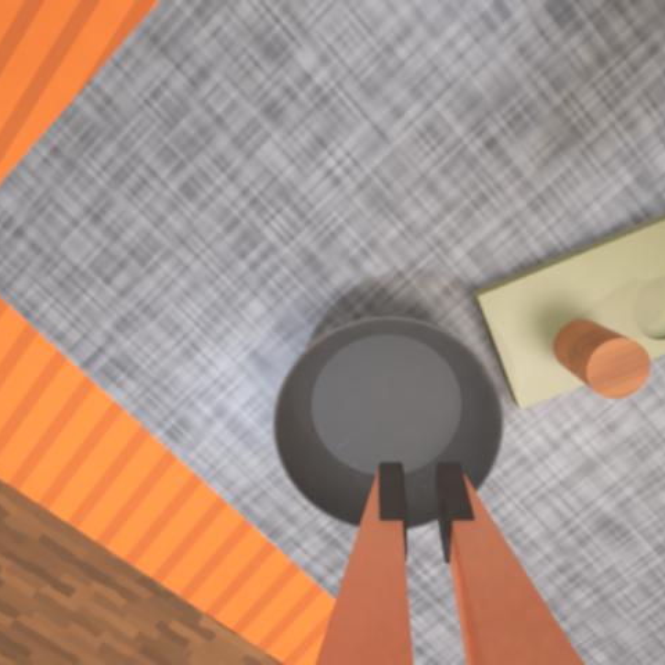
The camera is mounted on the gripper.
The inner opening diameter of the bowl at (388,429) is 4.4 inches.
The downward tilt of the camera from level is 76 deg.
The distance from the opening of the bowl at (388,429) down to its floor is 1.2 inches.
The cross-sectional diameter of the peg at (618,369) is 1.1 inches.
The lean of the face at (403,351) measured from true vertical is 90 deg.
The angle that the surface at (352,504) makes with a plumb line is 21 deg.
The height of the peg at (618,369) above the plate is 1.6 inches.
